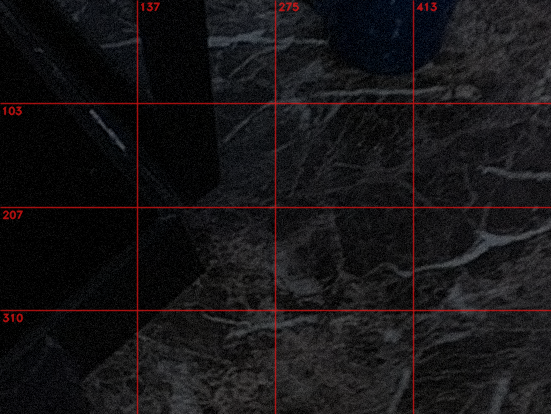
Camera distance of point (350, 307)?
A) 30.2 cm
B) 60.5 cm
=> A
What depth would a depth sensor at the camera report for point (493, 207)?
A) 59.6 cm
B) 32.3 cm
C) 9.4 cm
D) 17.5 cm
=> B
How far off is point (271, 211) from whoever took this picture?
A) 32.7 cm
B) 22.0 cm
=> A
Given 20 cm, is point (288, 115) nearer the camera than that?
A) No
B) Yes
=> A
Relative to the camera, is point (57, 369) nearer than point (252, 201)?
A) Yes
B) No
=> A
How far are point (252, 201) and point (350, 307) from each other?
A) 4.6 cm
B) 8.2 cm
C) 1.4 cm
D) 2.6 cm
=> B
